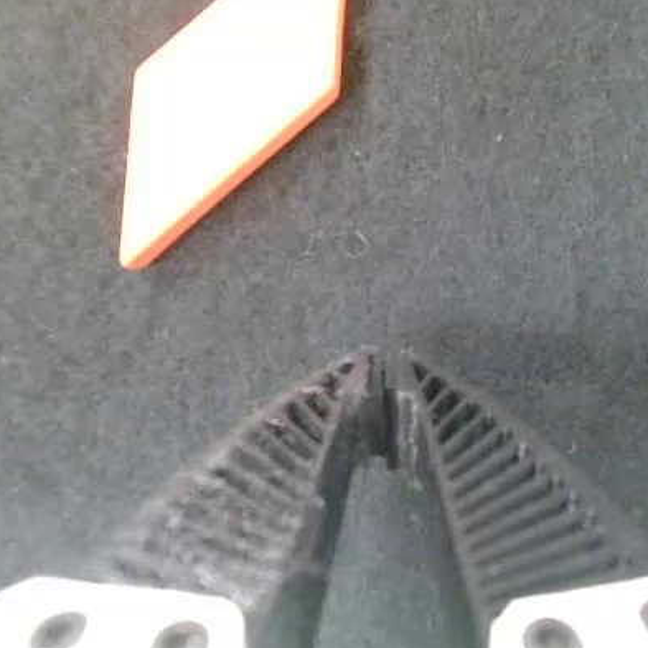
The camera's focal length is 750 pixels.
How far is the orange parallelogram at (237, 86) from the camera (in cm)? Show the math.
Physical span ≈ 2.8 cm
Endpoints: (185, 26), (286, 142)
Apparent span = √((286 − 185)² + (142 − 26)²) = 154 px
Distance = focal length × physical span / apparent span = 750 × 2.8 / 154 = 13.6 cm
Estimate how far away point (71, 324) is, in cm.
13.4
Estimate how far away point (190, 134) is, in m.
0.133
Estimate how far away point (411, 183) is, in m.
0.138
